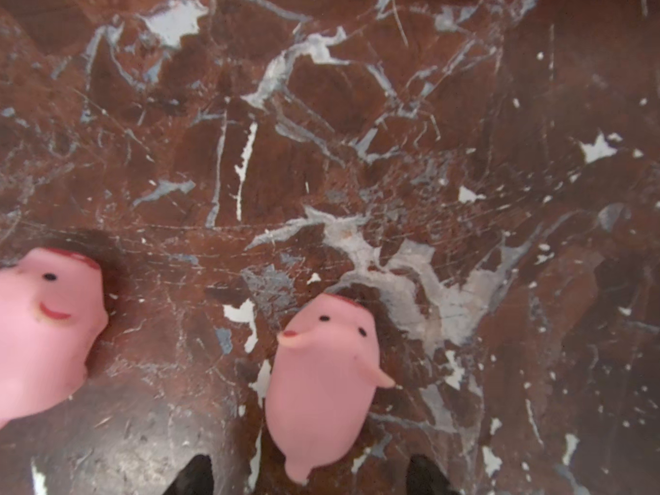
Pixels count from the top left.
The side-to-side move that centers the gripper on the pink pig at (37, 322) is 70mm to the left.
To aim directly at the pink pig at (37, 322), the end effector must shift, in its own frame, up.
